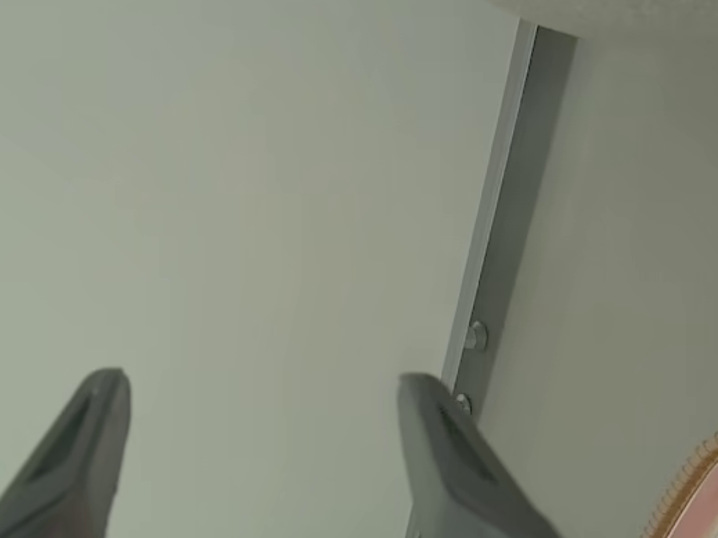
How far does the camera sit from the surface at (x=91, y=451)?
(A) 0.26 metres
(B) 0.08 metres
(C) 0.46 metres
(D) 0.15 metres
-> (B)
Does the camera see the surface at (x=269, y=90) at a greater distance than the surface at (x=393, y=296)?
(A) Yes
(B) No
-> (B)
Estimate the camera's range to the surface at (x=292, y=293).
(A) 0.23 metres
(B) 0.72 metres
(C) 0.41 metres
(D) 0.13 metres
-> (B)
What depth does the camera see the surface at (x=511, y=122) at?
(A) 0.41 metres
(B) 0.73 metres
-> (B)
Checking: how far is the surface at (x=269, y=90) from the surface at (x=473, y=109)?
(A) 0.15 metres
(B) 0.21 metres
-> (B)
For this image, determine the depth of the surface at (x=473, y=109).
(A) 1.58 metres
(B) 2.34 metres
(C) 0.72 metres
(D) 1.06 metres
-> (C)
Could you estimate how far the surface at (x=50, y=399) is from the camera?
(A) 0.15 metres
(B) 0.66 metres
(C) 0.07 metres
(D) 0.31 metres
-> (B)
